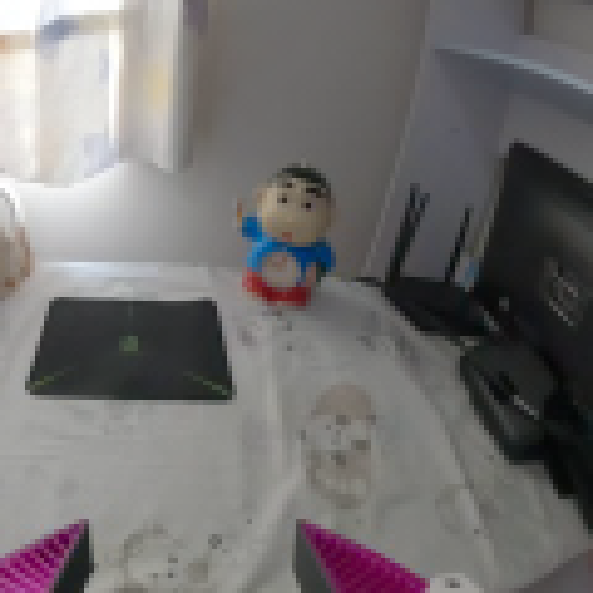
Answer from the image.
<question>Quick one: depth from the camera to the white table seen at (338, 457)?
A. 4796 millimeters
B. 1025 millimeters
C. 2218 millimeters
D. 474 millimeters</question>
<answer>D</answer>
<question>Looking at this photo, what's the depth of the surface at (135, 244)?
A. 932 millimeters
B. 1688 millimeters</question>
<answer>A</answer>
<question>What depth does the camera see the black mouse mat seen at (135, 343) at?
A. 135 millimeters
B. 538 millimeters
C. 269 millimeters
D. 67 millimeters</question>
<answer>B</answer>
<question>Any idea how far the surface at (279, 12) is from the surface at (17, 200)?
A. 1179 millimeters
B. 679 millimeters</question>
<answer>B</answer>
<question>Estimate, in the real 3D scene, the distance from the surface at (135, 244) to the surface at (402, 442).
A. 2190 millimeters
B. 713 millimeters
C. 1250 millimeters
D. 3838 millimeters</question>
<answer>B</answer>
